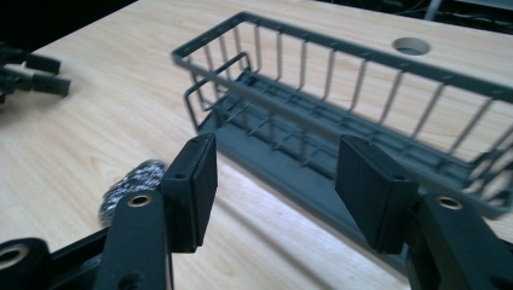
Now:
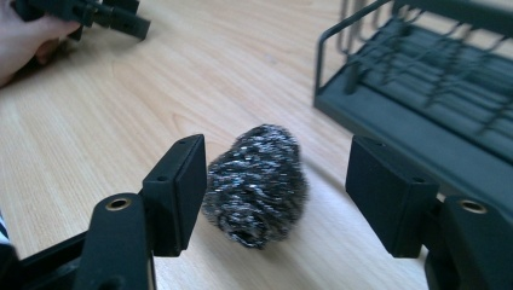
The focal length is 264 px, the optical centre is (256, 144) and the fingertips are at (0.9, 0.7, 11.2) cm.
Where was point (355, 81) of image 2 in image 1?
[221, 119]
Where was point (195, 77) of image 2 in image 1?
[110, 125]
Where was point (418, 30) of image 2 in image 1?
[258, 81]
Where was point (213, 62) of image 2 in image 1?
[125, 110]
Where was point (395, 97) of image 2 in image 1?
[245, 128]
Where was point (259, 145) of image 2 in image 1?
[138, 176]
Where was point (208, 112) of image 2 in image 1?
[119, 153]
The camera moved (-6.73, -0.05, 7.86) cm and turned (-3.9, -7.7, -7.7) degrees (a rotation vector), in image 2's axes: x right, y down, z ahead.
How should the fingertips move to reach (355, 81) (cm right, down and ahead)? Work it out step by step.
Match in image 1: (221, 119)
Lens distortion: small
Without the rotation = (221, 119) rotated by (3.9, 7.7, 7.7) degrees = (261, 99)
Parallax in x = 261 - 355 = -94 px
Pixels from centre = 261 - 256 = 5 px
Depth = (focal length · move right - pixels from centre · move ahead) / parallax = (264 · (-6.73) - 5 · 7.86) / (-94) = (-1776.72 - 39.3) / (-94) = -1816.02 / (-94) = 19.3 cm
Right of the camera = (x - centre x) · depth / focal length = (355 - 256) · 19.3 / 264 = 7.2 cm
Down from the camera = (y - centre y) · depth / focal length = (81 - 144) · 19.3 / 264 = -4.6 cm
From the fingertips = (right, down, depth) - fingertips = (7.2, -4.6, 19.3) - (0.9, 0.7, 11.2) = (6.3, -5.3, 8.1) cm
Between the fingers? no
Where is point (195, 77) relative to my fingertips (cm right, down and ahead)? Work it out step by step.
Match in image 1: (110, 125)
Lens distortion: small
Without the rotation = (110, 125) rotated by (3.9, 7.7, 7.7) degrees = (157, 92)
Parallax in x = 157 - 195 = -38 px
Pixels from centre = 157 - 256 = -99 px
Depth = (focal length · move right - pixels from centre · move ahead) / parallax = (264 · (-6.73) - (-99) · 7.86) / (-38) = (-1776.72 - (-778.14)) / (-38) = -998.58 / (-38) = 26.3 cm
Right of the camera = (x - centre x) · depth / focal length = (195 - 256) · 26.3 / 264 = -6.1 cm
Down from the camera = (y - centre y) · depth / focal length = (77 - 144) · 26.3 / 264 = -6.7 cm
From the fingertips = (right, down, depth) - fingertips = (-6.1, -6.7, 26.3) - (0.9, 0.7, 11.2) = (-7.0, -7.4, 15.1) cm
Between the fingers? no
